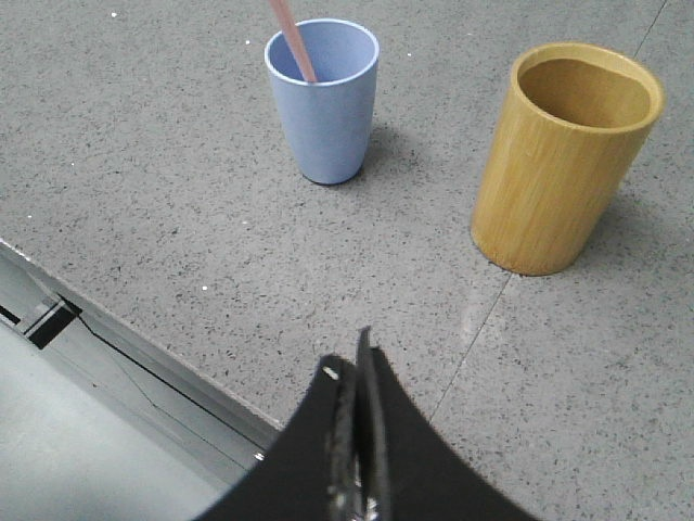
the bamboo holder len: 0.147 m
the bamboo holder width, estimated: 0.079 m
